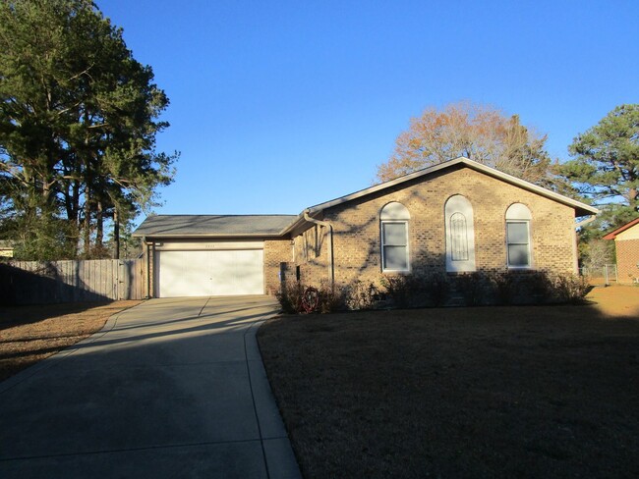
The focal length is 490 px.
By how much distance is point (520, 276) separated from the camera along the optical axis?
15875 mm

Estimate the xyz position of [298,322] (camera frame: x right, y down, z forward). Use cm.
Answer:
(-50, 195, 1159)

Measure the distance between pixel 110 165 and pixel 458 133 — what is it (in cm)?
2476

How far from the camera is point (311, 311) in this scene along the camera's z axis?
532 inches

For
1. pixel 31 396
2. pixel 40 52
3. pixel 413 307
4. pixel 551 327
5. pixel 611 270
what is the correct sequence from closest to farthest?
pixel 31 396
pixel 551 327
pixel 413 307
pixel 40 52
pixel 611 270

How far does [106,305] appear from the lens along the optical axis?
59.5ft

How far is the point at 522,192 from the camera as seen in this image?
16359mm

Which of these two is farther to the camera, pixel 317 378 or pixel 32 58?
pixel 32 58

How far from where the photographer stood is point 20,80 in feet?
74.0

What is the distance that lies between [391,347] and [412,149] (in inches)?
1294

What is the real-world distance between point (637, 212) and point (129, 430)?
42.1 metres

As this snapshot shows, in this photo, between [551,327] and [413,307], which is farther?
[413,307]

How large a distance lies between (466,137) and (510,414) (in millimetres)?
35031

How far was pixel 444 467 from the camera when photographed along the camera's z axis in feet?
12.1

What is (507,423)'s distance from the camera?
455 centimetres

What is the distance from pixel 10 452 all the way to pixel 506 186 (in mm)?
15442

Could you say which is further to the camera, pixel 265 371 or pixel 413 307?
pixel 413 307

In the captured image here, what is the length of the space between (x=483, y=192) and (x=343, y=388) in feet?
39.3

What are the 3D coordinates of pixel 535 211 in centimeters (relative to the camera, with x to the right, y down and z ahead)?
(715, -93, 1636)

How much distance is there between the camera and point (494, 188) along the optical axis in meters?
16.2

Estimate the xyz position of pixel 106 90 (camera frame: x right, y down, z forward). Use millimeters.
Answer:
(-10385, -7267, 24094)

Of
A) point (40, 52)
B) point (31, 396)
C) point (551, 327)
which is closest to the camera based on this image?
point (31, 396)

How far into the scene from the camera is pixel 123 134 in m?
26.2
